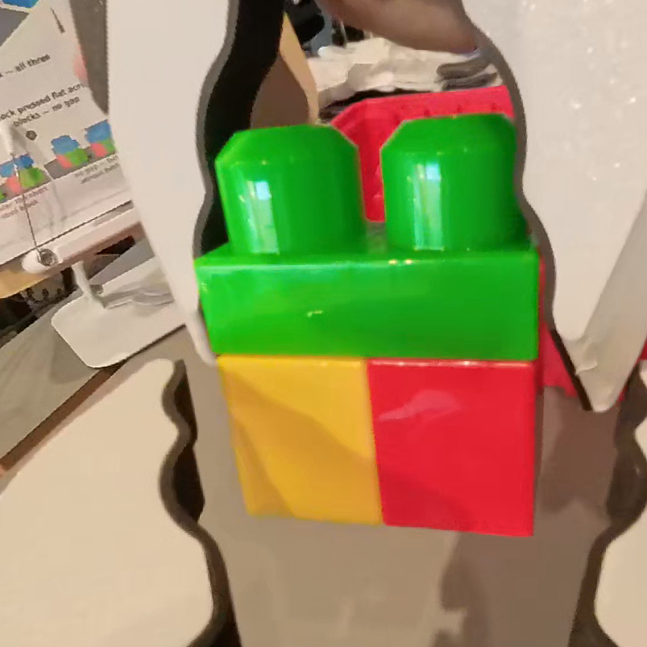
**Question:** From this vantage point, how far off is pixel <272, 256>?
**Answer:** 12.3 centimeters.

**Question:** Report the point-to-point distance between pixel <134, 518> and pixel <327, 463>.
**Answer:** 5.0 centimeters.

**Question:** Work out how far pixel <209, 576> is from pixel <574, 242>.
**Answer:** 7.3 centimeters.

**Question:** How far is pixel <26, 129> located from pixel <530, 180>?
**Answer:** 48.3 centimeters.

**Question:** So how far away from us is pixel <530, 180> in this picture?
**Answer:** 10.3 centimeters.

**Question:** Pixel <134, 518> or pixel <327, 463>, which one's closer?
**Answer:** Pixel <134, 518>.

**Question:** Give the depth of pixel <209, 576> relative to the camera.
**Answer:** 7.6 centimeters.

